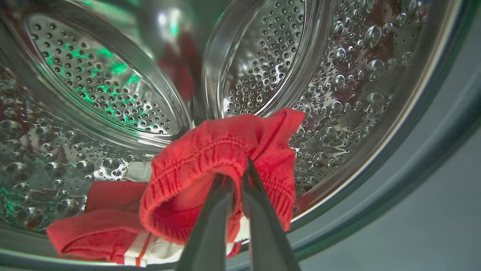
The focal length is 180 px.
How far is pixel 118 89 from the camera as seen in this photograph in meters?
0.305

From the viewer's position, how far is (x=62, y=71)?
0.270m

